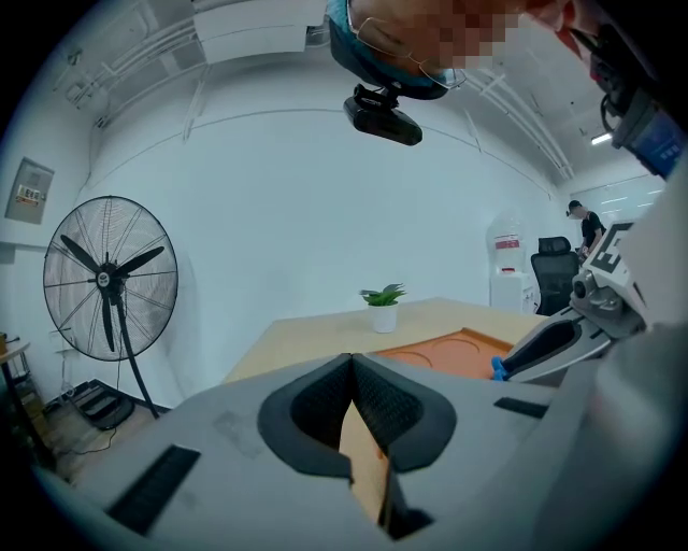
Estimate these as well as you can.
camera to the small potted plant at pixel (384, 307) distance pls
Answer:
About 19.9 inches.
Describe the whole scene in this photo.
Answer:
A gripper with dark jaws is in front of a light wooden table that holds a potted plant and an orange tray, in a room with white walls. A large black fan stands on the left, and a water dispenser, an office chair and a person in dark clothes are in the background on the right. Another person wearing glasses and a head-mounted device leans in from the top.
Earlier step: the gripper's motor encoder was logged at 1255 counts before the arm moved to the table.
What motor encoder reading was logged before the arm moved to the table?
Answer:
The motor encoder reading was 1255 counts.
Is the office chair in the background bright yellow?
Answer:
No, the office chair is black.
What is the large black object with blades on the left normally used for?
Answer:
Blowing air to cool a room
